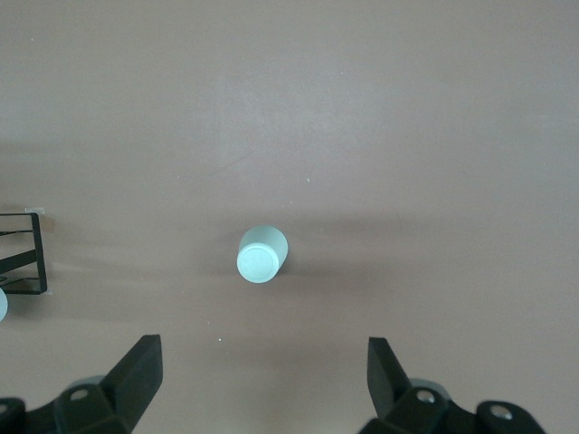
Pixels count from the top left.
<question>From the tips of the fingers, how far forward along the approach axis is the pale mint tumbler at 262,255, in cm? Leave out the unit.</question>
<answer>30.0</answer>
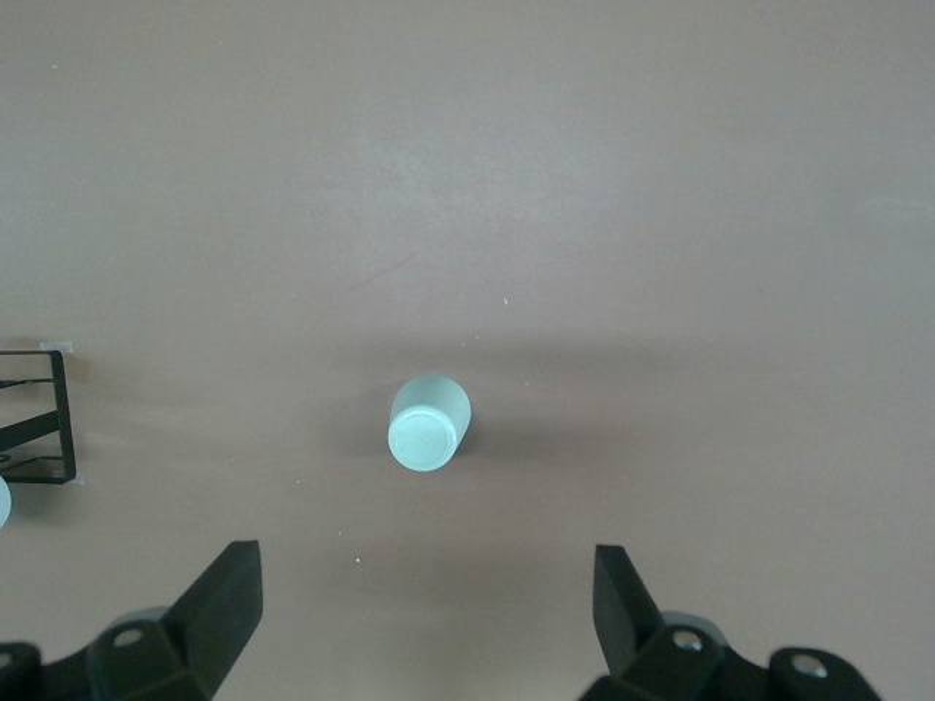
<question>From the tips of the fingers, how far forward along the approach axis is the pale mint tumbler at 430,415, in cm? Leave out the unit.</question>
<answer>28.9</answer>
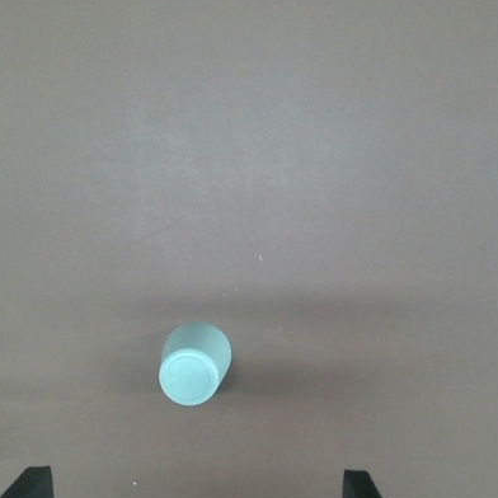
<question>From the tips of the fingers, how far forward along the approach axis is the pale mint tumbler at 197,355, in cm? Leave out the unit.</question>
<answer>29.4</answer>
